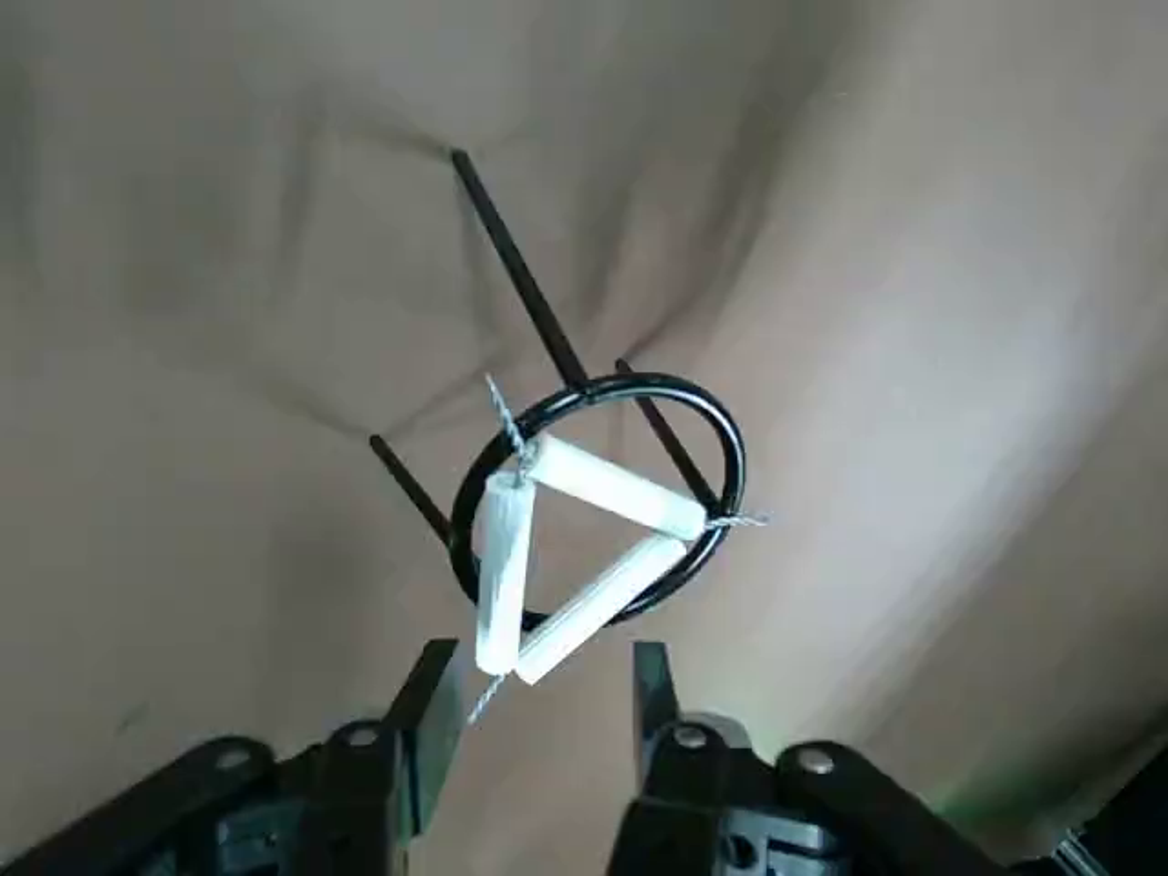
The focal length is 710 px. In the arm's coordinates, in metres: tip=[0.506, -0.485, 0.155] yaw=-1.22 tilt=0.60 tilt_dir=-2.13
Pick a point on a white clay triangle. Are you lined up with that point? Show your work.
White clay triangle: at (612, 610)
Going straight down, the gripper lands at: (524, 620)
Gap right in the image ~ 0.025 m
Gap up in the image ~ -0.010 m
Image right, in the arm's axes = (cos(yaw), sin(yaw)) = (cos(-1.22), sin(-1.22)) = (0.344, -0.939)
Image up, in the arm's axes = (-sin(yaw), cos(yaw)) = (0.939, 0.344)
Move = gap right * image right + gap up * image up = 0.025 * (0.344, -0.939) + (-0.010) * (0.939, 0.344) = (-0.001, -0.027) m
Goal = tip + move = (0.506, -0.485) + (-0.001, -0.027) = (0.505, -0.512) m
Length of the move = sqrt((-0.001)**2 + (-0.027)**2) = 0.027 m
Lined up (within 0.02 m)? 0.027 >= 0.02, so no
